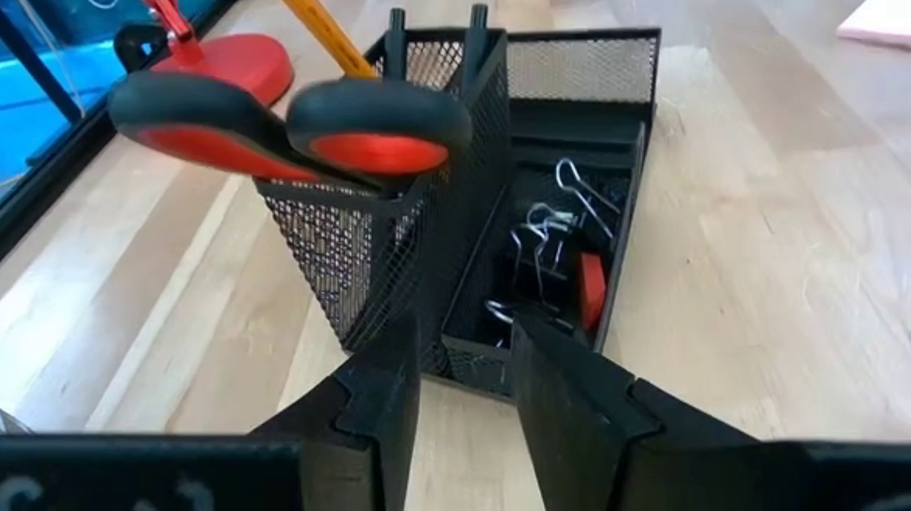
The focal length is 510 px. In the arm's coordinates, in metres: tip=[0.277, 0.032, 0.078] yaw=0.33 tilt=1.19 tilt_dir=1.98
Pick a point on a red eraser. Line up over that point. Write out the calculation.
Red eraser: at (588, 285)
Spot straight below the gripper: (499, 498)
Offset right in the image: about 0.046 m
Offset up in the image: about 0.069 m
Image right, in the arm's axes = (cos(yaw), sin(yaw)) = (cos(0.33), sin(0.33)) = (0.946, 0.324)
Image up, in the arm's axes = (-sin(yaw), cos(yaw)) = (-0.324, 0.946)
Move = offset right * image right + offset up * image up = 0.046 * (0.946, 0.324) + 0.069 * (-0.324, 0.946) = (0.021, 0.080) m
New position = tip + move = (0.277, 0.032) + (0.021, 0.080) = (0.298, 0.112) m
Distance to move = sqrt(0.021^2 + 0.080^2) = 0.083 m
Lined up before the move (within 0.02 m)? 0.083 >= 0.02, so no
